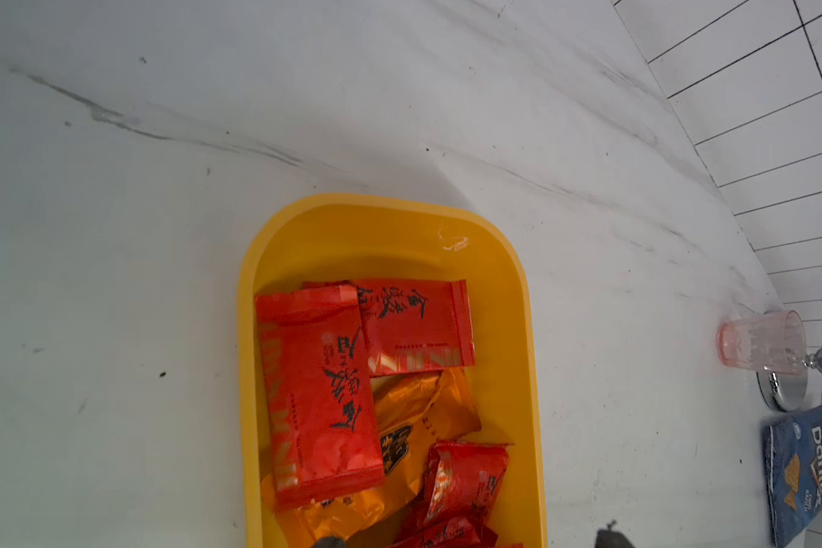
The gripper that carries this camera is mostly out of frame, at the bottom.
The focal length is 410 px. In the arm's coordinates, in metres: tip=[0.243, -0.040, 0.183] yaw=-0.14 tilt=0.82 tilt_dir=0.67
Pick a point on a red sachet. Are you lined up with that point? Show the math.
Red sachet: pixel (327, 451)
Where the gripper would land if lowered straight down: (282, 442)
Error right in the image ≈ 0.021 m
Error up in the image ≈ -0.005 m
Image right, in the arm's axes = (cos(yaw), sin(yaw)) = (cos(-0.14), sin(-0.14)) = (0.990, -0.140)
Image up, in the arm's axes = (-sin(yaw), cos(yaw)) = (0.140, 0.990)
Move = error right × image right + error up × image up = 0.021 × (0.990, -0.140) + (-0.005) × (0.140, 0.990) = (0.020, -0.008) m
Goal = tip + move = (0.243, -0.040) + (0.020, -0.008) = (0.263, -0.048) m
Distance to move = √(0.020² + (-0.008)²) = 0.022 m
Lined up (within 0.02 m)? 0.022 ≥ 0.02, so no
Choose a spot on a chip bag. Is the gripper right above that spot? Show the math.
Chip bag: pixel (425, 408)
Where the gripper would land if lowered straight down: (282, 442)
Error right in the image ≈ 0.087 m
Error up in the image ≈ 0.009 m
Image right, in the arm's axes = (cos(yaw), sin(yaw)) = (cos(-0.14), sin(-0.14)) = (0.990, -0.140)
Image up, in the arm's axes = (-sin(yaw), cos(yaw)) = (0.140, 0.990)
Move = error right × image right + error up × image up = 0.087 × (0.990, -0.140) + 0.009 × (0.140, 0.990) = (0.087, -0.003) m
Goal = tip + move = (0.243, -0.040) + (0.087, -0.003) = (0.330, -0.043) m
Distance to move = √(0.087² + (-0.003)²) = 0.087 m
Lined up (within 0.02 m)? 0.087 ≥ 0.02, so no
